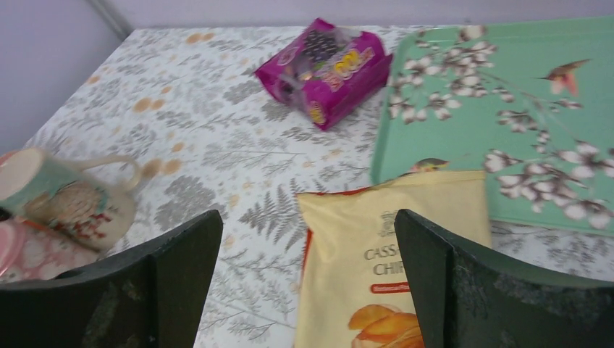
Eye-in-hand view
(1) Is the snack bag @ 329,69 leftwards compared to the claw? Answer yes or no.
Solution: no
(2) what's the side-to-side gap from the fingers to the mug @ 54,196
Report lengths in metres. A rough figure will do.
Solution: left: 0.30
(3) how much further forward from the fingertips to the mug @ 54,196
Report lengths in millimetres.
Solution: 134
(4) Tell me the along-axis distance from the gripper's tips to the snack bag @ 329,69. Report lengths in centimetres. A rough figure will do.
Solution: 28
